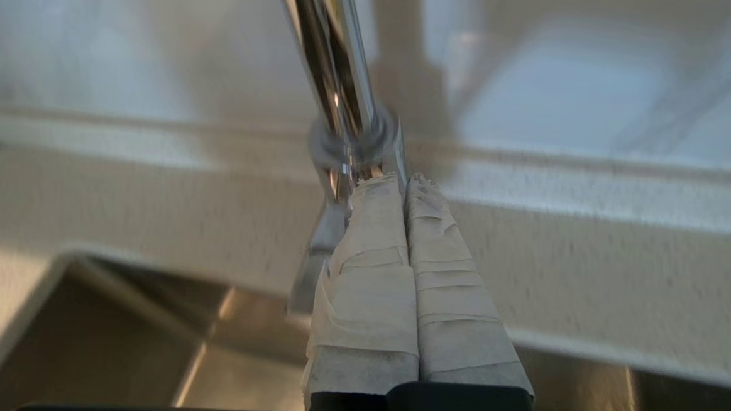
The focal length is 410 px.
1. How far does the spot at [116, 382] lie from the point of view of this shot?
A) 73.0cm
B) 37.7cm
B
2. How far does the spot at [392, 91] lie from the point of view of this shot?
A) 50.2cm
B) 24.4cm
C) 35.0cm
B
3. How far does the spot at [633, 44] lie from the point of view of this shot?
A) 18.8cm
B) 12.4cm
A
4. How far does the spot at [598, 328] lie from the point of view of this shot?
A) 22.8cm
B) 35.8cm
A
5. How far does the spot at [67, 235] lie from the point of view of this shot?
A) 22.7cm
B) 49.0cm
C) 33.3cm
C
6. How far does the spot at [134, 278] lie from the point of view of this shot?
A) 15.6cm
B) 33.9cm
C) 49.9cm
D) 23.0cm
B
